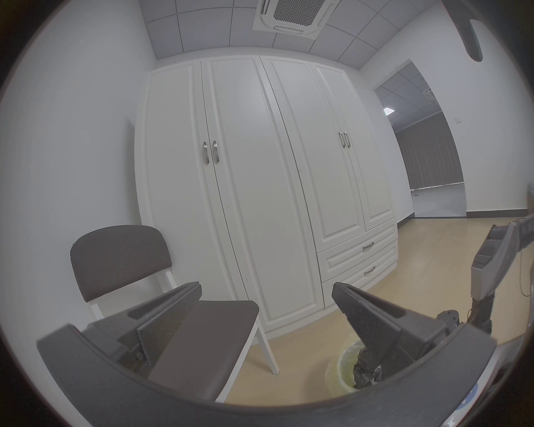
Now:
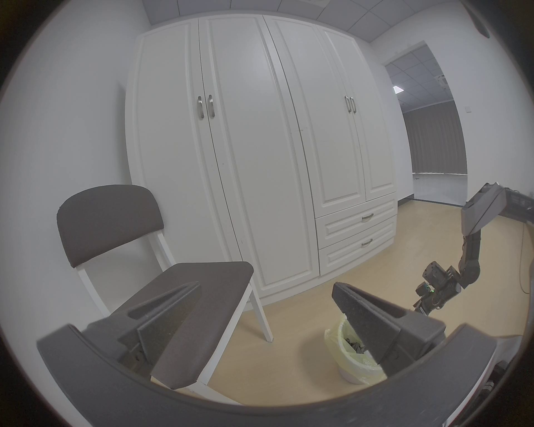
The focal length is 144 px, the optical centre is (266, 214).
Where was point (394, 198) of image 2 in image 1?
[393, 224]
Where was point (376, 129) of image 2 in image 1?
[370, 160]
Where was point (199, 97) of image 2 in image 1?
[204, 143]
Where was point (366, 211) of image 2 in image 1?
[366, 240]
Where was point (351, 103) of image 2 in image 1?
[345, 138]
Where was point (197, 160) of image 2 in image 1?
[204, 203]
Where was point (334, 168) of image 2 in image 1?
[332, 204]
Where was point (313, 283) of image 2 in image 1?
[318, 315]
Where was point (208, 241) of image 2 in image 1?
[214, 279]
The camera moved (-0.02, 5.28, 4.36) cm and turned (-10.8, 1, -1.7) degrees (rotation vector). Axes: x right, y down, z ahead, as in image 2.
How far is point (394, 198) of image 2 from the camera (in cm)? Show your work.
In image 1: (393, 224)
Lens distortion: too large to triangulate
Estimated depth ≈ 87.1 cm
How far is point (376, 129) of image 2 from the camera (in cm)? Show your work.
In image 1: (370, 160)
Lens distortion: too large to triangulate
Estimated depth ≈ 73.3 cm
